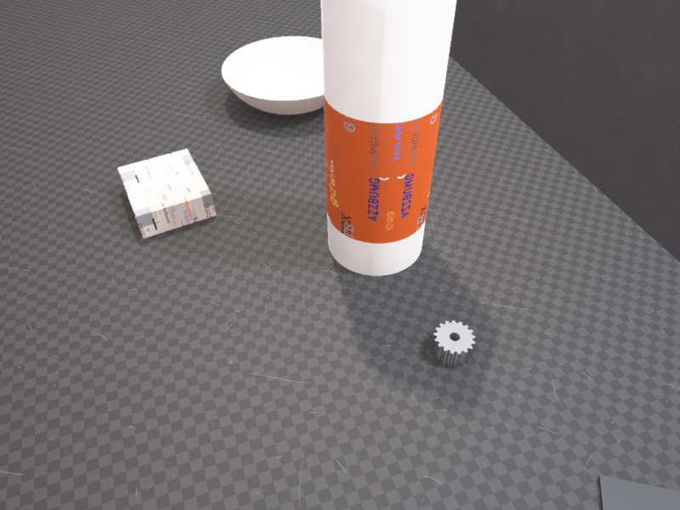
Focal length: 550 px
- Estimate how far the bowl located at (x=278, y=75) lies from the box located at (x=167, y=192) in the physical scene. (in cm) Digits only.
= 28.2
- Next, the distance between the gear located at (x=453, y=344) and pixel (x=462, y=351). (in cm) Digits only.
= 0.8
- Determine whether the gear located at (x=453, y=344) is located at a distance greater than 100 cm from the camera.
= no
